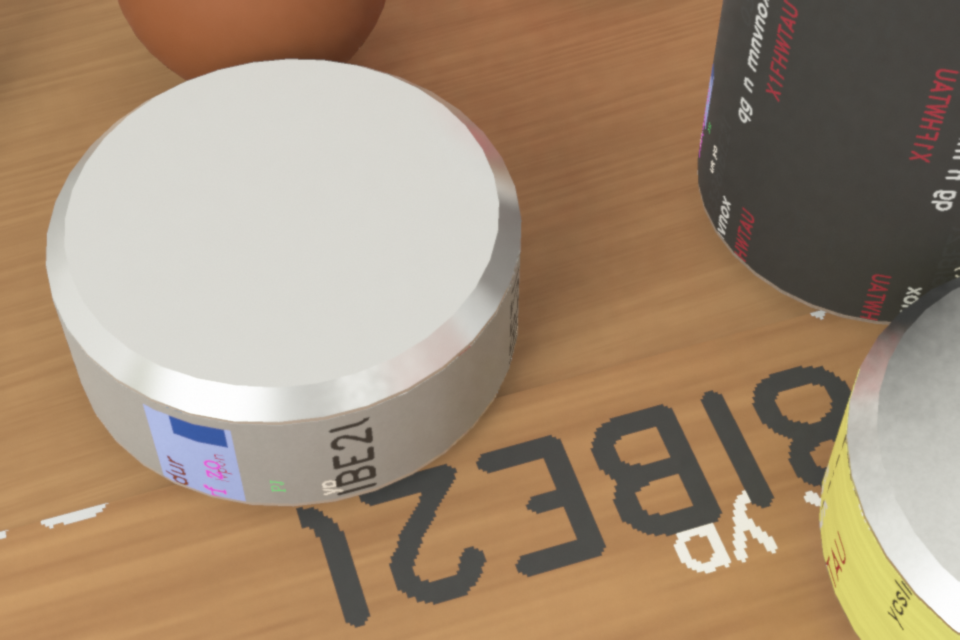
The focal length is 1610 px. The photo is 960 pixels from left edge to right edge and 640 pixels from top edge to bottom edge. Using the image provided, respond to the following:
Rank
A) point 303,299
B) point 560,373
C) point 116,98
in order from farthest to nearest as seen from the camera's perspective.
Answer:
point 116,98, point 560,373, point 303,299

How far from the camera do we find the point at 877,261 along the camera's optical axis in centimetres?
29.6

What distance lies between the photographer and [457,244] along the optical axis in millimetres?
281

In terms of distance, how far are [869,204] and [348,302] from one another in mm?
94

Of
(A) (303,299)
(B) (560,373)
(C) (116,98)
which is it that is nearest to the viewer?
(A) (303,299)

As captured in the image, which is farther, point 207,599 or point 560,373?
point 560,373

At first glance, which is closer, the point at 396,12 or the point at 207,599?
the point at 207,599

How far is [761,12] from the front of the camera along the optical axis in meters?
0.275

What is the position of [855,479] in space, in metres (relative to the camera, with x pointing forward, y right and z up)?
(0.257, 0.060, -0.025)

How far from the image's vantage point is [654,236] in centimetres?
33.0

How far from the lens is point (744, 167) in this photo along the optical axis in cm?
30.2

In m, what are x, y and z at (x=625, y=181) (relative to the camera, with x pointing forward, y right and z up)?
(0.339, 0.031, 0.029)

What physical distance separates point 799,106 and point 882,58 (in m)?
0.022

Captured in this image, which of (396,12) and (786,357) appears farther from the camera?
(396,12)

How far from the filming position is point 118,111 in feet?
1.152

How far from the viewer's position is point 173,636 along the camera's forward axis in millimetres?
274

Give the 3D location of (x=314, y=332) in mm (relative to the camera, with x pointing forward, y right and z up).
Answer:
(270, -28, -2)

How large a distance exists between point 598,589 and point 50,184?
146 millimetres

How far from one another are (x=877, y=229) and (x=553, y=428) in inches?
2.72

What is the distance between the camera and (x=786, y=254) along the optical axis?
1.003ft

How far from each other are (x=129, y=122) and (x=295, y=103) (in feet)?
0.101

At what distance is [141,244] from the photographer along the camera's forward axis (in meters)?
0.281

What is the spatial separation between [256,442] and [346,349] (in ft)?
0.071
